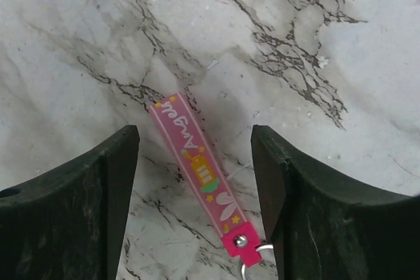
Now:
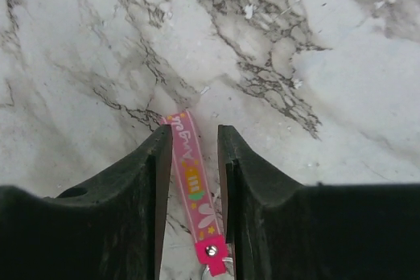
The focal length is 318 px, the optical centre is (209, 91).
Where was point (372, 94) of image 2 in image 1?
[410, 78]
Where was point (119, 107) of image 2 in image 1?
[108, 81]
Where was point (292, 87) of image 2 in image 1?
[316, 65]
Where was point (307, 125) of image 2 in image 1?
[331, 112]
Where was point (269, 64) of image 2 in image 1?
[291, 37]
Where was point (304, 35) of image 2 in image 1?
[335, 2]
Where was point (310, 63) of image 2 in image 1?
[339, 38]
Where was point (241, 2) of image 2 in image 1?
out of view
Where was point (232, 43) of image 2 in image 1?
[247, 8]
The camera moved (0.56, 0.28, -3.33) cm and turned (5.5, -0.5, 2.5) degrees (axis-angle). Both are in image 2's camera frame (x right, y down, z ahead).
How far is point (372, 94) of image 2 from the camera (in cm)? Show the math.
In image 1: (410, 78)
Lens distortion: small
Without the rotation = (410, 78) rotated by (-5.5, 0.5, -2.5) degrees = (414, 100)
Shift in x = 414 - 372 = 42 px
Pixels from centre = 414 - 209 = 205 px
Depth = (focal length × move right - pixels from centre × move ahead) / shift = (318 × 0.56 - 205 × (-3.33)) / 42 = (178.08 - (-682.65)) / 42 = 860.73 / 42 = 20.5 cm
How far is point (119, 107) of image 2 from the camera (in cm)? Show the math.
In image 1: (108, 81)
Lens distortion: small
Without the rotation = (108, 81) rotated by (-5.5, 0.5, -2.5) degrees = (111, 116)
Shift in y = 116 - 107 = 9 px, too small to triangulate
Depth ≈ 19.8 cm
